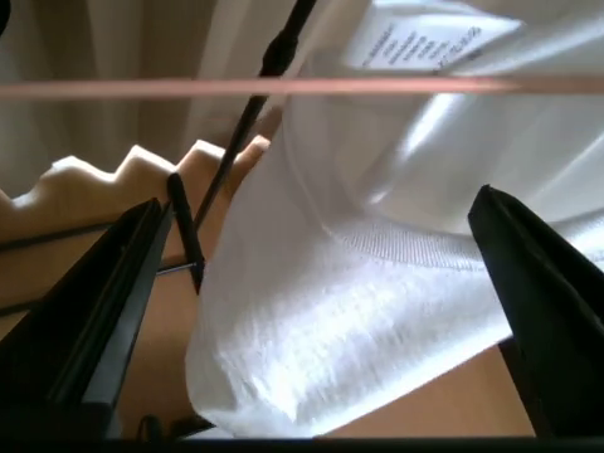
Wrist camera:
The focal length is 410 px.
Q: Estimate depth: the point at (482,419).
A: Roughly 51.8in.
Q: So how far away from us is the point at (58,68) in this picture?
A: Roughly 29.7in.
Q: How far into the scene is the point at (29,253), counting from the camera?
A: Roughly 41.2in.
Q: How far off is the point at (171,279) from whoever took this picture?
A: Roughly 45.1in.
